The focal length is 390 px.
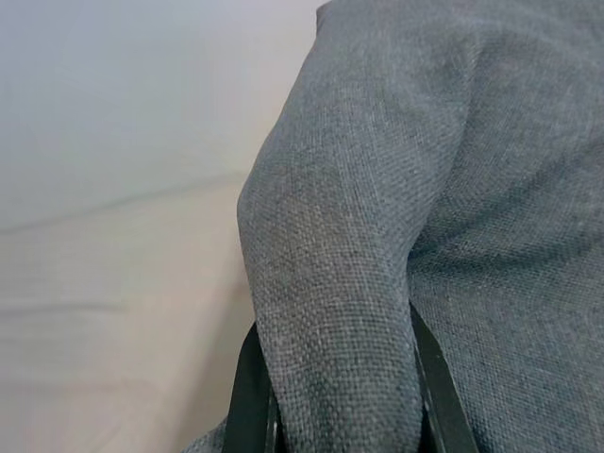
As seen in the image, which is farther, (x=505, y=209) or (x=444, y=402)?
(x=505, y=209)

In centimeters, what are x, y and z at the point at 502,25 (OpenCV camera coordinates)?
(6.6, -6.7, 12.8)

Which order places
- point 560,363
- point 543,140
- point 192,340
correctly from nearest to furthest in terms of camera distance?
point 560,363
point 543,140
point 192,340

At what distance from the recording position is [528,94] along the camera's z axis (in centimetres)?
11.7

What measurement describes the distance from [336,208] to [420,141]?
3.4 cm

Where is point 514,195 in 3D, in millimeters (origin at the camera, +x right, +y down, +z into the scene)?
(58, -8, 106)

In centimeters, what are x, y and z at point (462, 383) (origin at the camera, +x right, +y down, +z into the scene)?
(3.5, 3.5, 8.6)

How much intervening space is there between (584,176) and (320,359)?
0.318ft

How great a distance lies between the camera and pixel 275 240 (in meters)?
0.075

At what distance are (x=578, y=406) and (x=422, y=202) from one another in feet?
0.178

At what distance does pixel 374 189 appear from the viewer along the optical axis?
7.9 centimetres

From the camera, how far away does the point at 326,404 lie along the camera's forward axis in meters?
0.062

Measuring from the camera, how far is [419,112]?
9.9 centimetres

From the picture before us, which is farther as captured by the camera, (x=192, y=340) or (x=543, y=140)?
(x=192, y=340)

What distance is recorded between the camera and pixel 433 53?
11.4 centimetres

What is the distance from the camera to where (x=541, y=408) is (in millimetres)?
81

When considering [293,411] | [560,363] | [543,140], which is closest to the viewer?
[293,411]

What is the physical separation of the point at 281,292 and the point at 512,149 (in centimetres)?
8.2

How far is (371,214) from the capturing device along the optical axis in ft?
0.247

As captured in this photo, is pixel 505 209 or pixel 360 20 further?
pixel 360 20

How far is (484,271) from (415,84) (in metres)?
0.054

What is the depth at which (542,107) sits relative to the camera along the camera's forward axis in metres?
0.115
